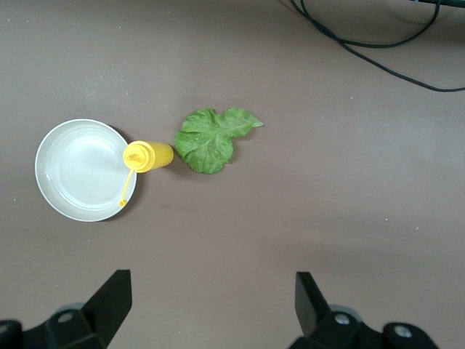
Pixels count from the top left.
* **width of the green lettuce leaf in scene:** 15 centimeters
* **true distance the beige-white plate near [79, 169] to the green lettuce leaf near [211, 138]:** 27 centimeters
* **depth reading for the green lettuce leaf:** 54 centimeters
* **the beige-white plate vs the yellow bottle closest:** the yellow bottle
